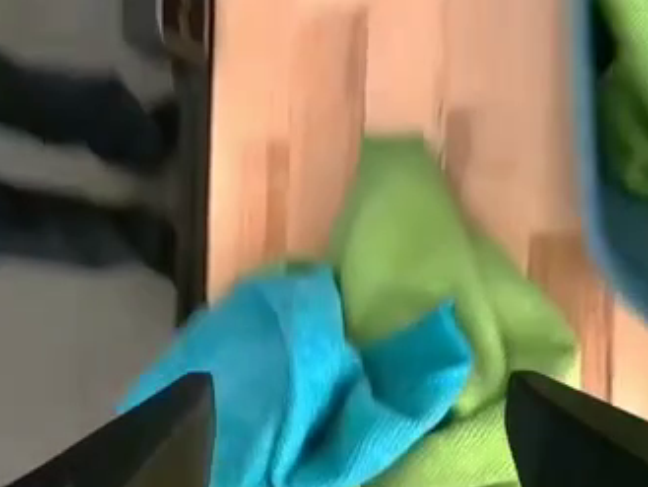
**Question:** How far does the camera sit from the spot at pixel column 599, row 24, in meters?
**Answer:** 0.251 meters

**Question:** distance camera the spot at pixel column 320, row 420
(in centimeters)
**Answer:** 25.4 centimeters

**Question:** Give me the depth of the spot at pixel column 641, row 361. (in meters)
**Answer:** 0.305 meters

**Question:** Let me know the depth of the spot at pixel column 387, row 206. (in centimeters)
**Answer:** 30.8 centimeters

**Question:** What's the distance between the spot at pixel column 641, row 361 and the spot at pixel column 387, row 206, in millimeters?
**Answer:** 143 millimeters

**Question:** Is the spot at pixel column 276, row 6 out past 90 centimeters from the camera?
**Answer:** no

